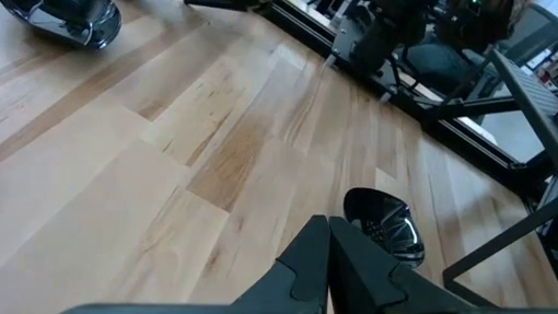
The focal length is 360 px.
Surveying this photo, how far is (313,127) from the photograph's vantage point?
0.415 metres

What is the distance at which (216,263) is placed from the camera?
238 mm

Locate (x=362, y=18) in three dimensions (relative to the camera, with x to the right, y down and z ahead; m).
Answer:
(0.169, -0.278, 0.713)

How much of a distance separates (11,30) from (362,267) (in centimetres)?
33.6

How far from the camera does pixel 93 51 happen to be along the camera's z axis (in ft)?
1.047

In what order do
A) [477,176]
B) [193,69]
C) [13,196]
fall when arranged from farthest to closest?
[477,176], [193,69], [13,196]

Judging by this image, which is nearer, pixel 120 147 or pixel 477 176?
pixel 120 147

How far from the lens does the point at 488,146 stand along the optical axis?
64.0cm

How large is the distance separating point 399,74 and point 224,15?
0.298 metres

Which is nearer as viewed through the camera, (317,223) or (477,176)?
(317,223)

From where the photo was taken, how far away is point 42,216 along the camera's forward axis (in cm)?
20.7

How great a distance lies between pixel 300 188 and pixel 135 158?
0.144 metres

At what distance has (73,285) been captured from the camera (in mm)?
190

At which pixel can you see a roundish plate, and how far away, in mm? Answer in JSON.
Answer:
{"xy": [386, 224], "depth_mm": 338}

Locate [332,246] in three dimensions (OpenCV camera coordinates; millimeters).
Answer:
(13, 22, 85)

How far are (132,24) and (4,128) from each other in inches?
7.32

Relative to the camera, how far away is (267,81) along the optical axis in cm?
43.3

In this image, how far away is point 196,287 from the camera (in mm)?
220
